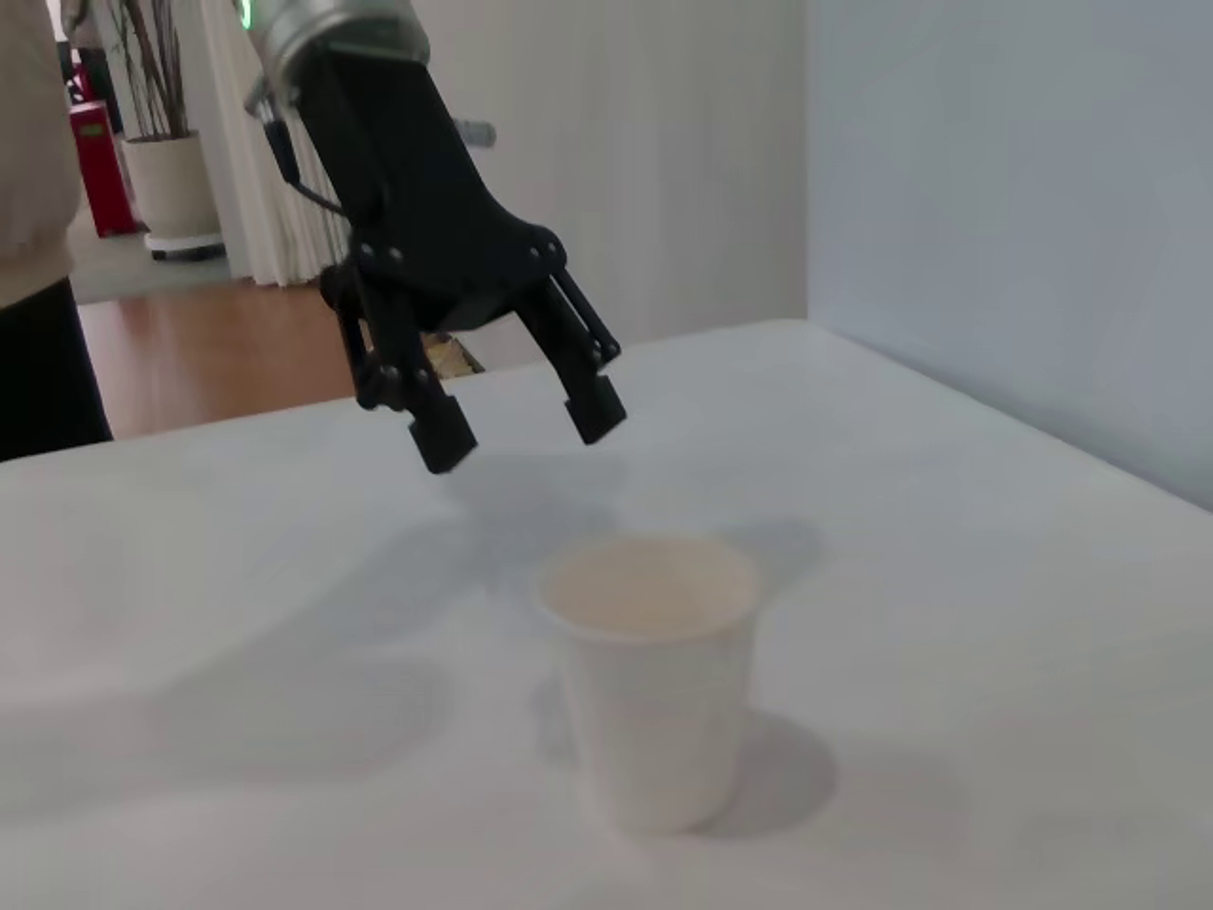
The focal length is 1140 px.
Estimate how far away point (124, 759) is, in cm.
44.4
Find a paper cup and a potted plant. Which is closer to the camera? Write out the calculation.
Paper cup: pixel (654, 617), depth ≈ 39.7 cm
Potted plant: pixel (165, 165), depth ≈ 374.5 cm
Comparison: 39.7 < 374.5
Closer to the camera: paper cup
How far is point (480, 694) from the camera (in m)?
0.47
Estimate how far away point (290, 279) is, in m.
3.61
